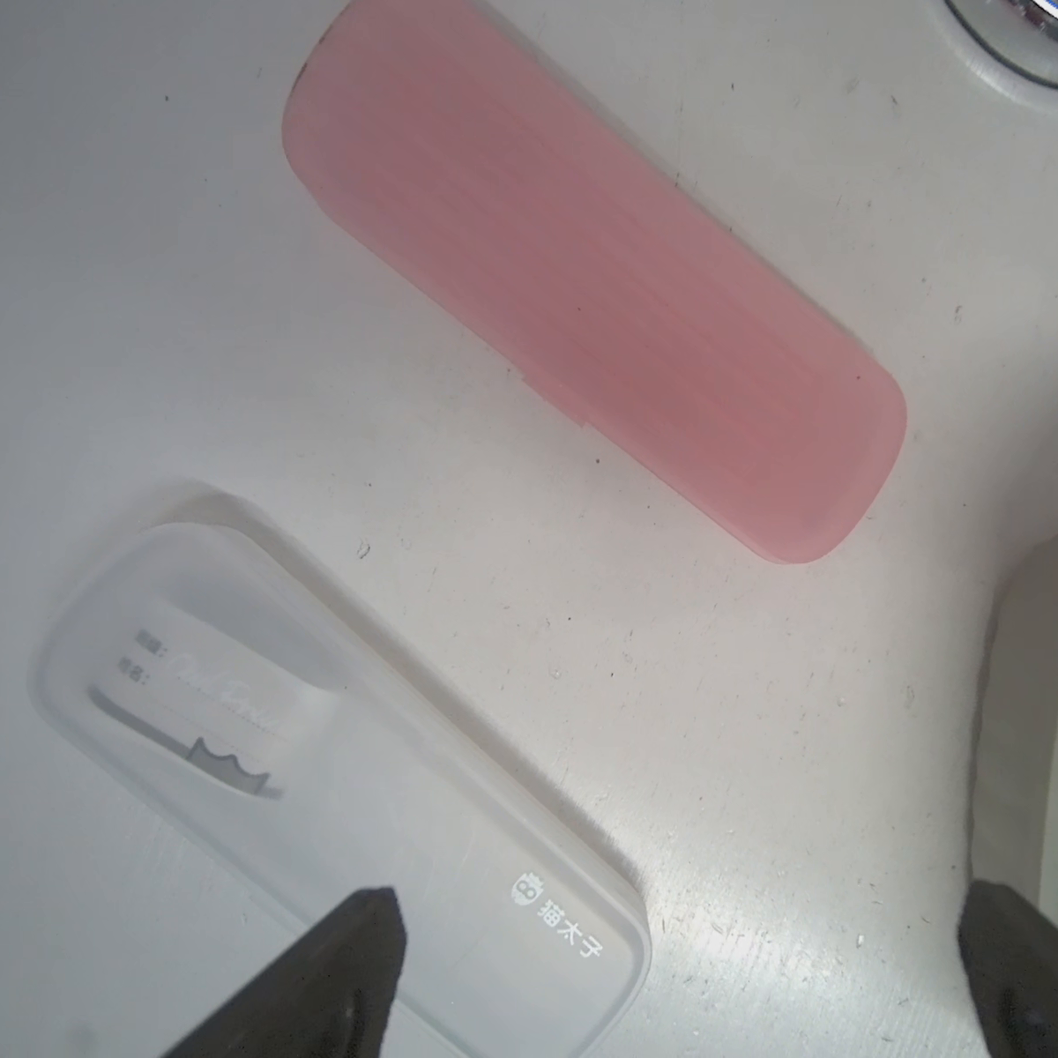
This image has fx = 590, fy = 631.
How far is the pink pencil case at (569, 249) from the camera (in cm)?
21.0
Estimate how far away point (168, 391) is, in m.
0.207
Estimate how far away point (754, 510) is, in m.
0.225
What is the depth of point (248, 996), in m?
0.070
